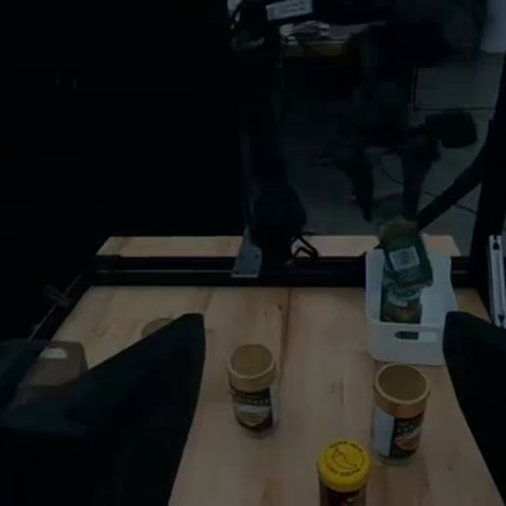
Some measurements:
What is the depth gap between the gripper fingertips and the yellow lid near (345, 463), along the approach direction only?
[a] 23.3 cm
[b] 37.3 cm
a
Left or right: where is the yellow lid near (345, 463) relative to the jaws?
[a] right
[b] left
a
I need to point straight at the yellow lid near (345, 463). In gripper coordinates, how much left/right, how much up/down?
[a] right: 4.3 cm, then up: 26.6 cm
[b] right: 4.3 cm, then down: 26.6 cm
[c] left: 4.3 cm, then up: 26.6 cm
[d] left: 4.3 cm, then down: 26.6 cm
b
